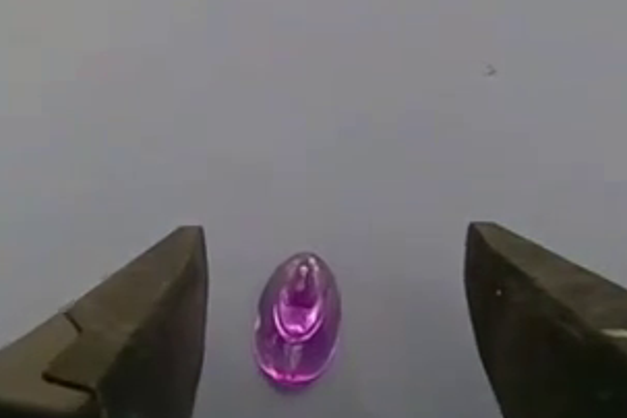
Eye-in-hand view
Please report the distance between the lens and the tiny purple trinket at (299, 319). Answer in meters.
0.121 meters.
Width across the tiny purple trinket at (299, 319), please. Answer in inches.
0.6 inches.
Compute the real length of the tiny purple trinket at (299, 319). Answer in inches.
1.0 inches.
